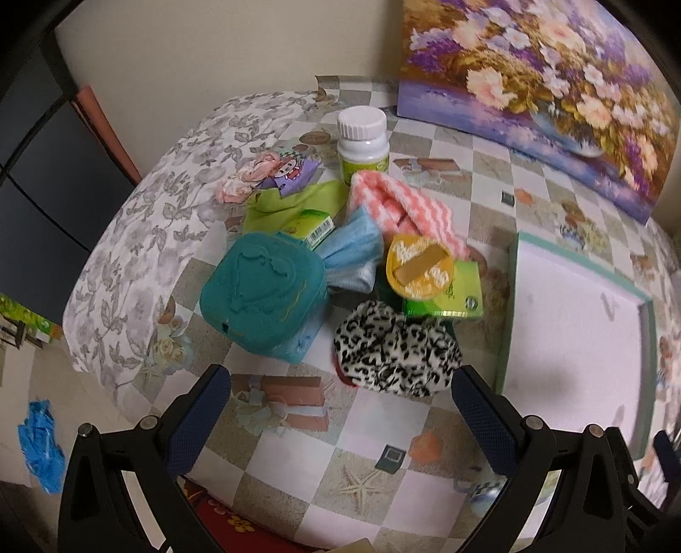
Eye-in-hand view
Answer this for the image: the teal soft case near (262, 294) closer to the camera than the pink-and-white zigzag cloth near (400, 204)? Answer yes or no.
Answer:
Yes
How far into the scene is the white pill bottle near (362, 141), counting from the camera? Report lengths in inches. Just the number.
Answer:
9.2
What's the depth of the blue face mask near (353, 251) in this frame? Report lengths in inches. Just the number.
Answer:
8.9
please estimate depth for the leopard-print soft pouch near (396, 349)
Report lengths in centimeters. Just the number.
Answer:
16.2
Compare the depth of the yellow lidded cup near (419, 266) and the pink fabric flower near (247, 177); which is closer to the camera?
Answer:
yellow lidded cup
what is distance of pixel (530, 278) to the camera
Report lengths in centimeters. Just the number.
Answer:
23.6
